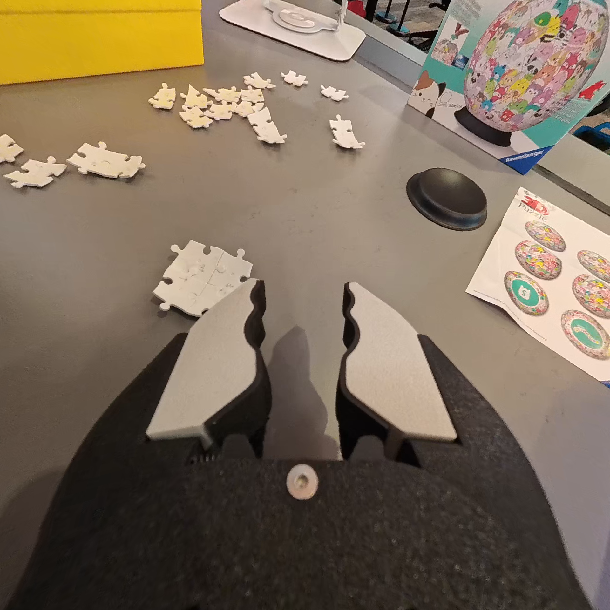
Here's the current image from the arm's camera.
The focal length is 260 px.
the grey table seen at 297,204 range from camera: 10 in.
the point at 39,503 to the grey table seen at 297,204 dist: 10 in.
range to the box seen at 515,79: 11 in.
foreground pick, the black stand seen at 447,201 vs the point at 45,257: The point at 45,257.
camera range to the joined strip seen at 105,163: 9 in.
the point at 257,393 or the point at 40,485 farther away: The point at 40,485.
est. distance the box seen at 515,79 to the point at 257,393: 17 in.
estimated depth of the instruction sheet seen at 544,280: 10 in.
